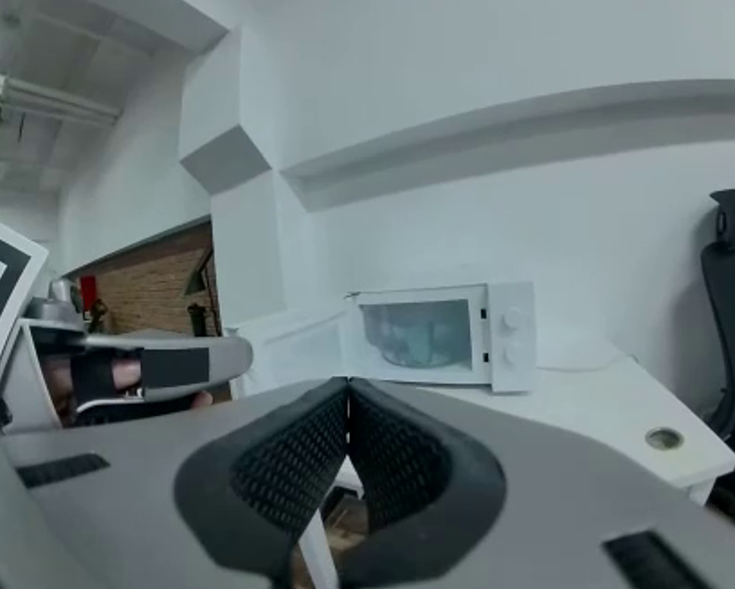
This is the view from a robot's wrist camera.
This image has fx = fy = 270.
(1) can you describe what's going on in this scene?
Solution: a gripper with dark textured fingers is pointed at a white table with a white appliance on it, its door hanging open. a hand is holding another grey device on the left, and part of a black chair shows on the right. the walls are mostly white, with some brick further back.
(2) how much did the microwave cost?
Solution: can't tell from the photo
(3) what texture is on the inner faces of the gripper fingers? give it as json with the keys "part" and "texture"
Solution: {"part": "inner faces of gripper fingers", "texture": "bumpy grid"}
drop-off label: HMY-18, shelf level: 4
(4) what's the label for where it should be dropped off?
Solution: HMY-18
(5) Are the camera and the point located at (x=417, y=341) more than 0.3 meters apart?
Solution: yes
